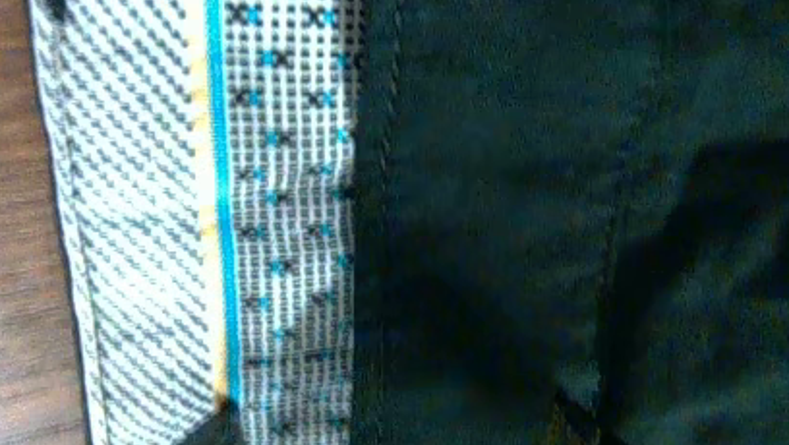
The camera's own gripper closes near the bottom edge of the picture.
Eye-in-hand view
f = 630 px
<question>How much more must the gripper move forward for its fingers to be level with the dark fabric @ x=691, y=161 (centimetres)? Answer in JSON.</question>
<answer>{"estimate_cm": 3.5}</answer>
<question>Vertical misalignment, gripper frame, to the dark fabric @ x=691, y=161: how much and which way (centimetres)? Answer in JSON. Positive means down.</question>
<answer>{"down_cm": -3.1}</answer>
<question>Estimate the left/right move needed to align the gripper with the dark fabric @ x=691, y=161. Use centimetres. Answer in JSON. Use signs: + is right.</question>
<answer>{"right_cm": 5.3}</answer>
